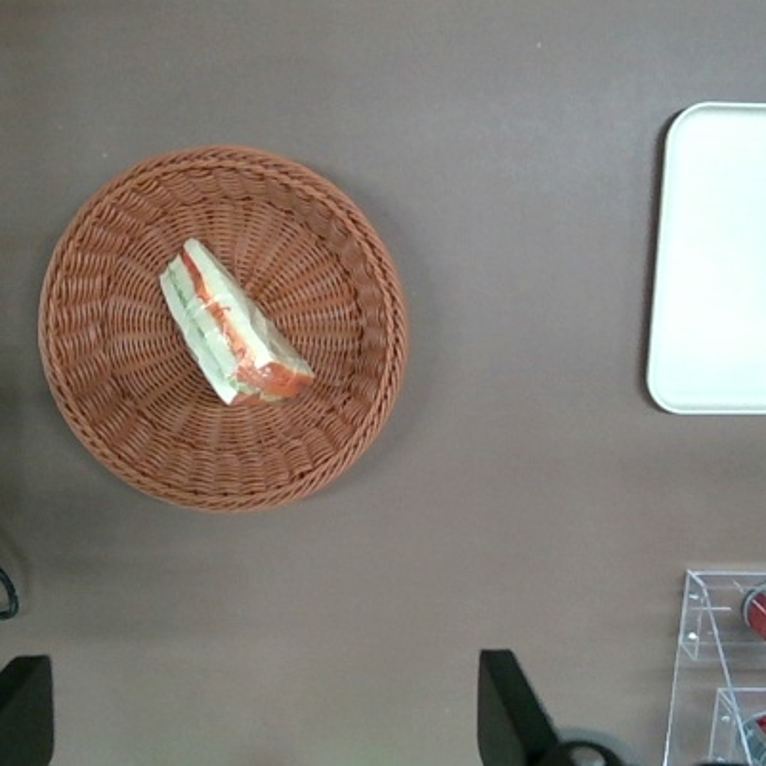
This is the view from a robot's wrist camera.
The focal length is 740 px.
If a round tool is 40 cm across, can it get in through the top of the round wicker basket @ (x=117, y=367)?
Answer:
no
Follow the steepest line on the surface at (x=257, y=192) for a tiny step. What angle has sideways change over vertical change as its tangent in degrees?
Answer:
36
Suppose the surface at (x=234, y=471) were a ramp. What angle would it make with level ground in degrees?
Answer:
42
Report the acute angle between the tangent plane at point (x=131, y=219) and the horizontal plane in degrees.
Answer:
39
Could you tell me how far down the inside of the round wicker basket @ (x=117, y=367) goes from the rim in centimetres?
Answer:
4
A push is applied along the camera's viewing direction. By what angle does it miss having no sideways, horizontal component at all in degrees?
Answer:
11
